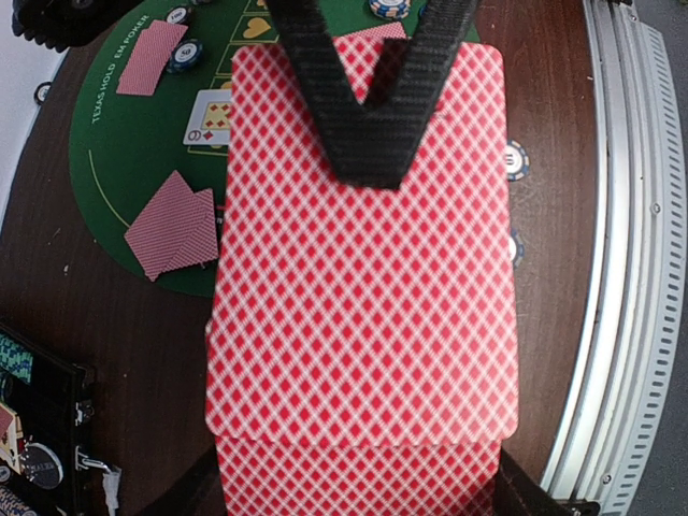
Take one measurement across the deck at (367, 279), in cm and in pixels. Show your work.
Actual span ≈ 6.0 cm
Edges: (217, 279), (513, 279)
Span in the image = 513 − 217 = 296 px
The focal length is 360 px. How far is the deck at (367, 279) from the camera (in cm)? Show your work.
Depth = focal length × actual span ÷ span in the image = 360 × 6.0 ÷ 296 = 7.3 cm
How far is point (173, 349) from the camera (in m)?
0.299
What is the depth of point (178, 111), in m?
0.320
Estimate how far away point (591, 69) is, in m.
0.297
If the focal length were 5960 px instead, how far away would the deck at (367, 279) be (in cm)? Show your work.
Depth = focal length × actual span ÷ span in the image = 5960 × 6.0 ÷ 296 = 120.8 cm
